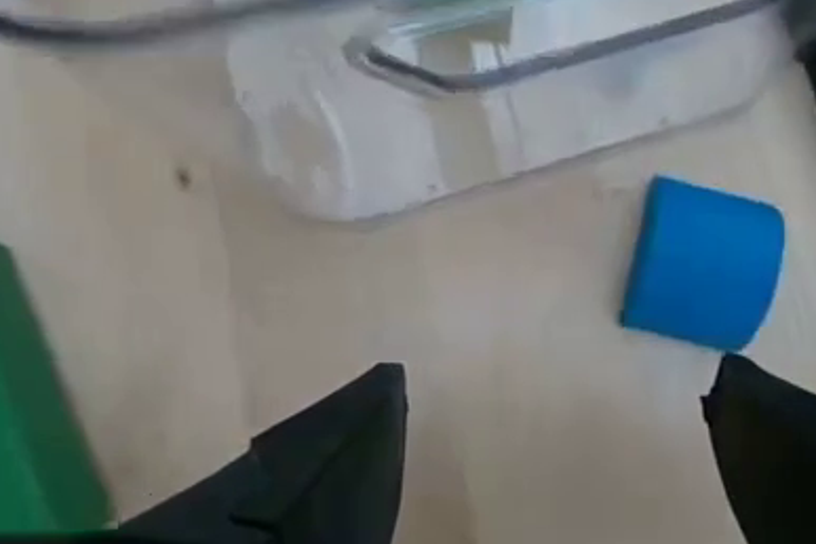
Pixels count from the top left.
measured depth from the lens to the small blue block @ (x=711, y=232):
16cm.
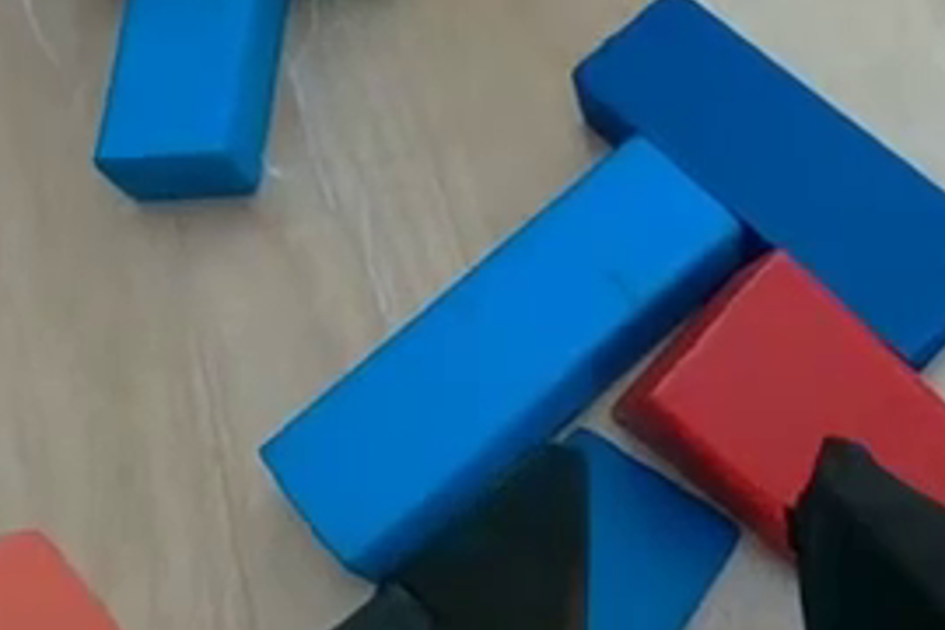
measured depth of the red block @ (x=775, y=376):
15cm.
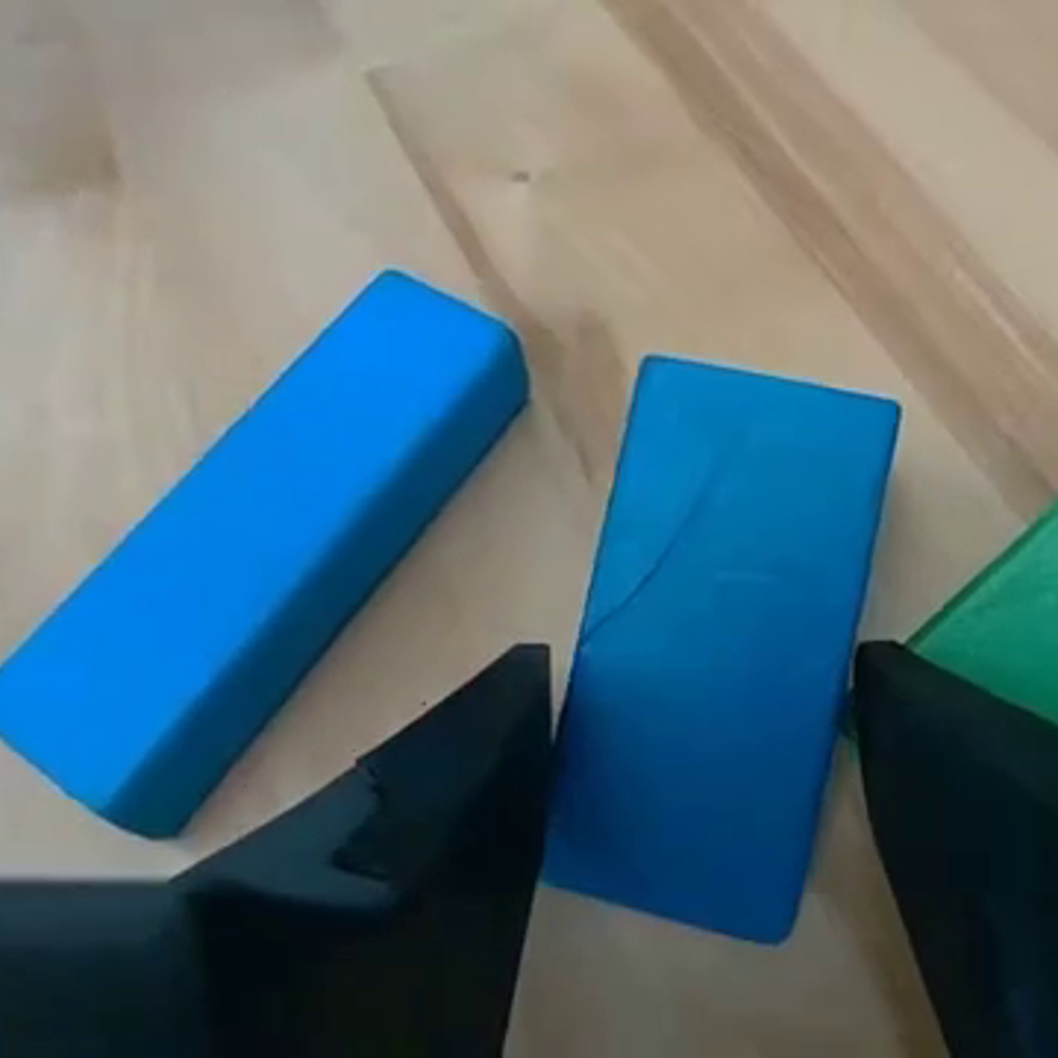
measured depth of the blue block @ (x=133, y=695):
10cm.
